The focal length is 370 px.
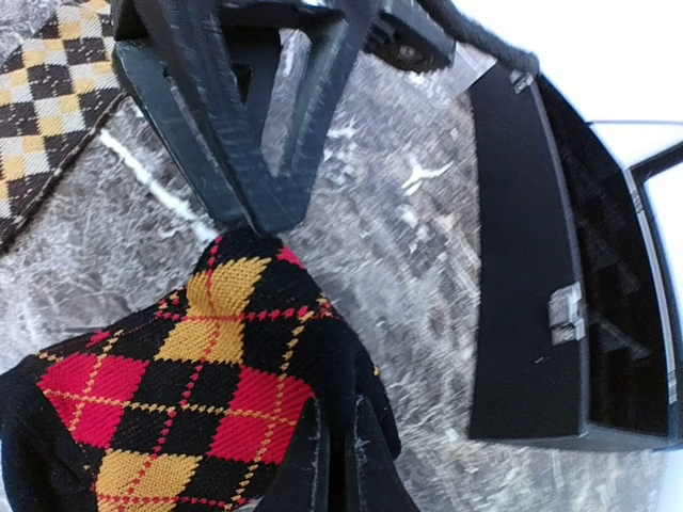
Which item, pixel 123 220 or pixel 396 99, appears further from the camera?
pixel 396 99

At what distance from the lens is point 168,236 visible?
0.150 m

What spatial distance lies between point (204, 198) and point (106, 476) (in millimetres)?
106

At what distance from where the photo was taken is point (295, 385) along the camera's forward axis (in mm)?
107

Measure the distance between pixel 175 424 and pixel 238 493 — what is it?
1.32 inches

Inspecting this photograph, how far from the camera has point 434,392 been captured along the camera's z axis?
0.620 feet

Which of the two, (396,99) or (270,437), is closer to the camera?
(270,437)

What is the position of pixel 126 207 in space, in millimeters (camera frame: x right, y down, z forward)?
(-91, -21, 144)

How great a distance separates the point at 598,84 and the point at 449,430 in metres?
0.482

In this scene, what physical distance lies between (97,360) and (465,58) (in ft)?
1.573

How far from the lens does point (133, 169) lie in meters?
0.152

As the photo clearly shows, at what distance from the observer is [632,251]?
323 mm

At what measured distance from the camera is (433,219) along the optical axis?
0.240m

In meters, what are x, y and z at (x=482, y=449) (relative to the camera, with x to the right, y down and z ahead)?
(0.093, 0.120, 0.190)

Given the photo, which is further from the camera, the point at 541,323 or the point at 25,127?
the point at 541,323

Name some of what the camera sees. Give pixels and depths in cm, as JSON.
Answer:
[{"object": "sock", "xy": [180, 395], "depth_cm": 11.3}]

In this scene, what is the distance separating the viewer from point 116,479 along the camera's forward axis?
0.095m

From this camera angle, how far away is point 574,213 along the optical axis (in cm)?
26.4
